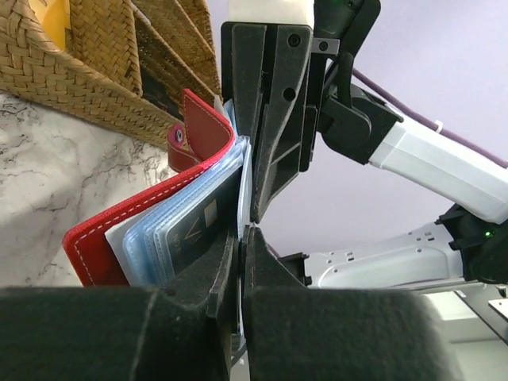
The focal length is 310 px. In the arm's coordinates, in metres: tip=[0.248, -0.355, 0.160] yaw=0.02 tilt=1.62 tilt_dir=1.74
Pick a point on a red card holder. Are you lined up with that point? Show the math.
Red card holder: at (90, 254)
Spot straight below the gripper: (1, 284)
Gap right in the image ≈ -0.044 m (measured parallel to the ground, though from here the point appears right of the landing spot)
Gap up in the image ≈ -0.036 m (measured parallel to the ground, though from here the point appears above the landing spot)
Image right, in the arm's axes = (cos(yaw), sin(yaw)) = (cos(0.02), sin(0.02)) = (1.000, 0.020)
Image up, in the arm's axes = (-sin(yaw), cos(yaw)) = (-0.020, 1.000)
Move = gap right · image right + gap up · image up = -0.044 · (1.000, 0.020) + (-0.036) · (-0.020, 1.000) = (-0.043, -0.037) m
Goal = tip + move = (0.248, -0.355) + (-0.043, -0.037) = (0.205, -0.392) m
Distance to move = √((-0.043)² + (-0.037)²) = 0.057 m
Lined up (within 0.02 m)? 0.057 ≥ 0.02, so no
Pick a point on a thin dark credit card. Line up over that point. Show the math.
Thin dark credit card: at (189, 238)
Spot straight below the gripper: (1, 284)
Gap right in the image ≈ -0.024 m (measured parallel to the ground, though from here the point appears right of the landing spot)
Gap up in the image ≈ -0.020 m (measured parallel to the ground, though from here the point appears above the landing spot)
Image right, in the arm's axes = (cos(yaw), sin(yaw)) = (cos(0.02), sin(0.02)) = (1.000, 0.020)
Image up, in the arm's axes = (-sin(yaw), cos(yaw)) = (-0.020, 1.000)
Move = gap right · image right + gap up · image up = -0.024 · (1.000, 0.020) + (-0.020) · (-0.020, 1.000) = (-0.024, -0.020) m
Goal = tip + move = (0.248, -0.355) + (-0.024, -0.020) = (0.224, -0.375) m
Distance to move = √((-0.024)² + (-0.020)²) = 0.031 m
Lined up before moving (within 0.02 m)? 0.031 ≥ 0.02, so no
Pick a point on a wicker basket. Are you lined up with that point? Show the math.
Wicker basket: at (98, 93)
Spot straight below the gripper: (1, 284)
Gap right in the image ≈ -0.053 m (measured parallel to the ground, though from here the point appears right of the landing spot)
Gap up in the image ≈ 0.113 m
Image right, in the arm's axes = (cos(yaw), sin(yaw)) = (cos(0.02), sin(0.02)) = (1.000, 0.020)
Image up, in the arm's axes = (-sin(yaw), cos(yaw)) = (-0.020, 1.000)
Move = gap right · image right + gap up · image up = -0.053 · (1.000, 0.020) + 0.113 · (-0.020, 1.000) = (-0.055, 0.112) m
Goal = tip + move = (0.248, -0.355) + (-0.055, 0.112) = (0.193, -0.243) m
Distance to move = √((-0.055)² + 0.112²) = 0.125 m
Lined up (within 0.02 m)? 0.125 ≥ 0.02, so no
